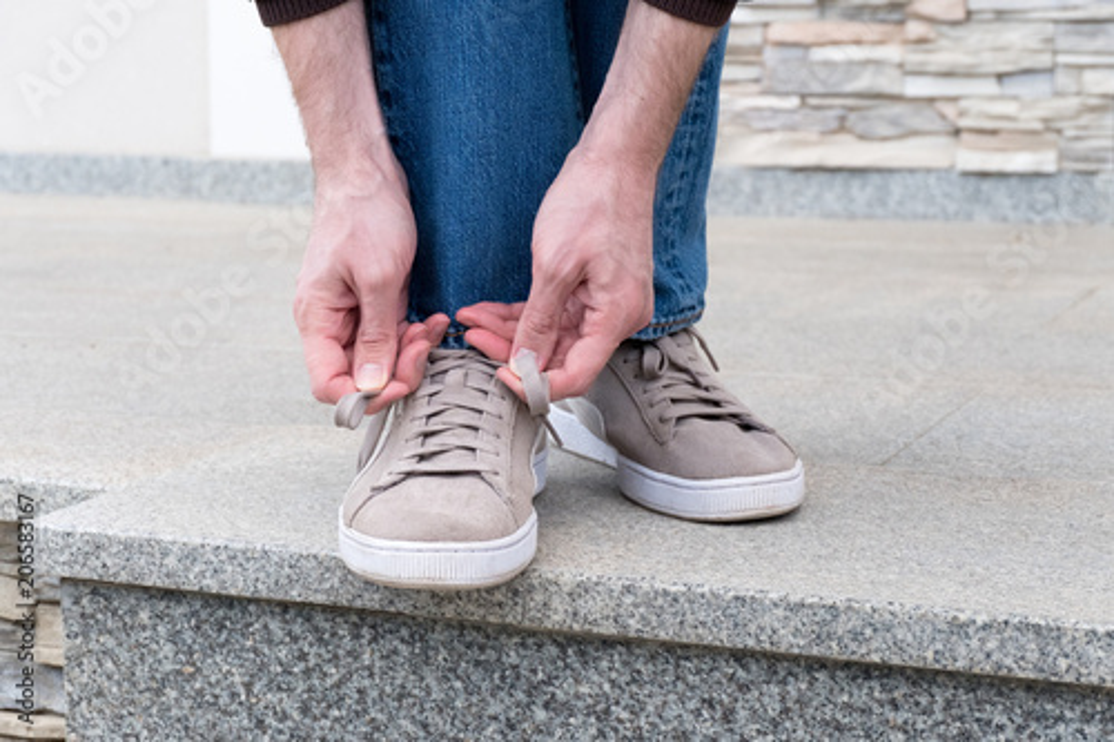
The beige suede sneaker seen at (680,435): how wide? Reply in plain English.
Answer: That'd be about 0.11 m.
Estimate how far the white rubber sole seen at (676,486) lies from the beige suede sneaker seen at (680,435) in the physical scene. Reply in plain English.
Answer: The distance is about 0.04 m.
